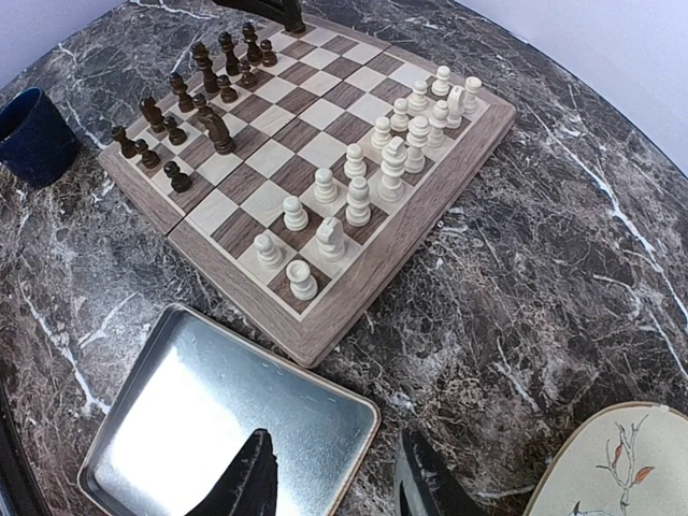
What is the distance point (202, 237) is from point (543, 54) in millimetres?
487

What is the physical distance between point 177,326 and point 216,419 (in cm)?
7.4

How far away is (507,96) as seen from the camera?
333 millimetres

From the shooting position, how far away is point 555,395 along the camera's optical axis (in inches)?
8.54

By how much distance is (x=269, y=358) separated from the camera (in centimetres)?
23.9

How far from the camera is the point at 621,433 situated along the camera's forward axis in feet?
0.61

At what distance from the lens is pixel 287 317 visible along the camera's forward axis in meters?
0.23

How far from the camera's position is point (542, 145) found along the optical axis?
0.999 ft

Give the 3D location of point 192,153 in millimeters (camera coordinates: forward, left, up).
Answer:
(289, 119, 90)

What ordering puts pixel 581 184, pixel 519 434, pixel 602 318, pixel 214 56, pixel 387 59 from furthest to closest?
pixel 214 56
pixel 387 59
pixel 581 184
pixel 602 318
pixel 519 434

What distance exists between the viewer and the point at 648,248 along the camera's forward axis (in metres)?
0.26

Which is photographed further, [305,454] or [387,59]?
[387,59]

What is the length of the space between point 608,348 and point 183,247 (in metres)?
0.33

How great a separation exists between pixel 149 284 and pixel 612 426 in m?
0.36

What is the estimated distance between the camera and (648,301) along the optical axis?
9.27 inches

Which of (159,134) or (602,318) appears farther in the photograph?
(159,134)

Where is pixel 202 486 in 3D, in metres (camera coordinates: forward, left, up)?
(0.205, 0.088, -0.152)

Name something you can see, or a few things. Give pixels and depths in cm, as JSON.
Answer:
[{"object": "grey tray", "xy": [204, 430], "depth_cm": 22.1}]
